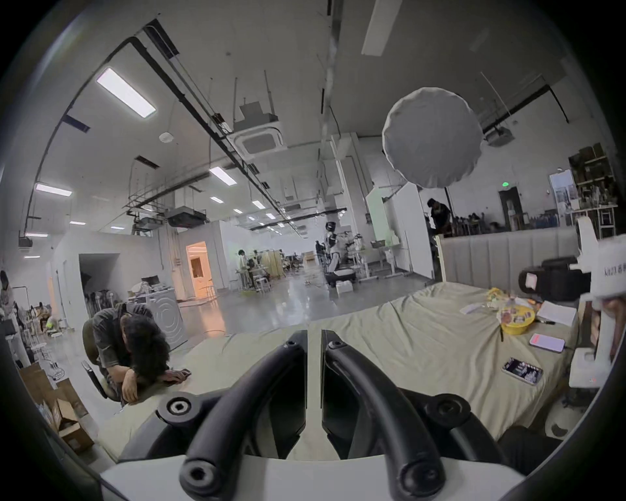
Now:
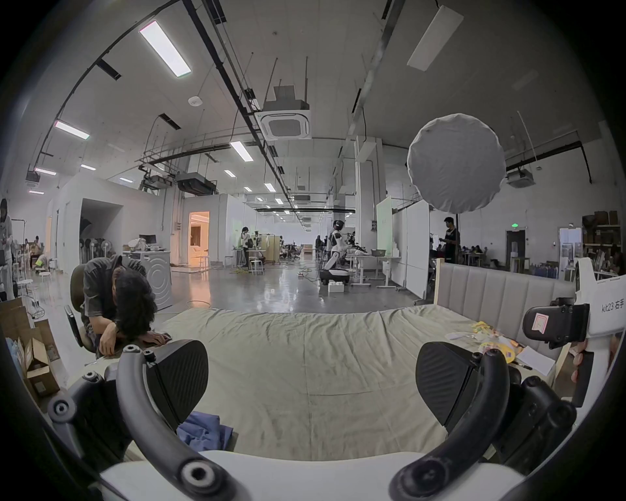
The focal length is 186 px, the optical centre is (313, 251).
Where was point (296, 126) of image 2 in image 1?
[269, 139]
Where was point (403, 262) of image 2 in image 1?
[405, 247]
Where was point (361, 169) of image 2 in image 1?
[342, 166]
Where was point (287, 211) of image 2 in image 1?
[280, 224]
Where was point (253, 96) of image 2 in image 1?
[222, 120]
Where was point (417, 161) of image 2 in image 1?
[393, 145]
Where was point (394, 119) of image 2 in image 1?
[363, 109]
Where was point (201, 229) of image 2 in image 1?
[200, 260]
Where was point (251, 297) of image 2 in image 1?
[264, 315]
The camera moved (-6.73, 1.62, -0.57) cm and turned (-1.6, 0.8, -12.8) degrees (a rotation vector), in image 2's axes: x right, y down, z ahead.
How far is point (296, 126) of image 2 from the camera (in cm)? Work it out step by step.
Match in image 1: (269, 139)
Lens distortion: too large to triangulate
Depth by eye: about 306.0 cm
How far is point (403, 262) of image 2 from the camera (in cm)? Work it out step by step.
Match in image 1: (405, 247)
Lens distortion: too large to triangulate
Depth by eye: about 376.2 cm
